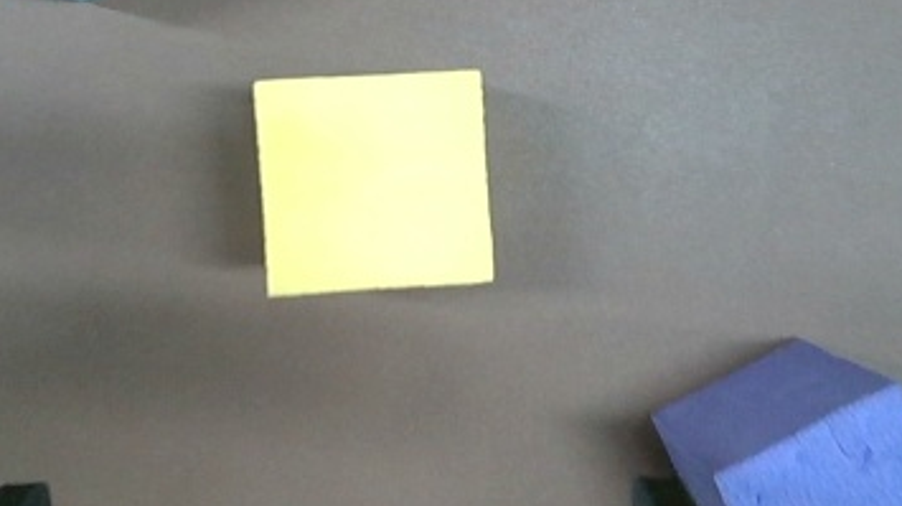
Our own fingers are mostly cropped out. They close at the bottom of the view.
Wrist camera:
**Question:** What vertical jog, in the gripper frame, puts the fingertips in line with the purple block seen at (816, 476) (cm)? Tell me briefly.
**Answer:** Shift 5.2 cm down.

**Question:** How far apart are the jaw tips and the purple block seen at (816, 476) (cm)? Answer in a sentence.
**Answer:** The separation between the fingertips and the purple block seen at (816, 476) measures 17.7 cm.

